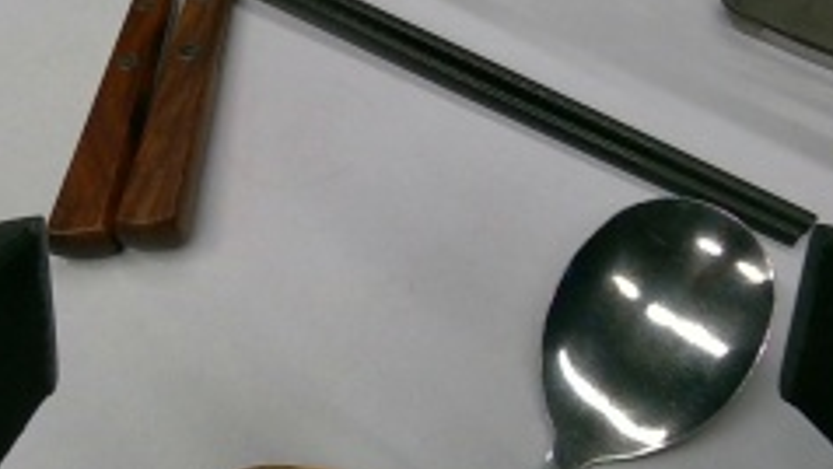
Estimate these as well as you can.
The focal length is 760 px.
**Question:** need width of the metal spoon
(in m) No need to be exact.
**Answer:** About 0.04 m.

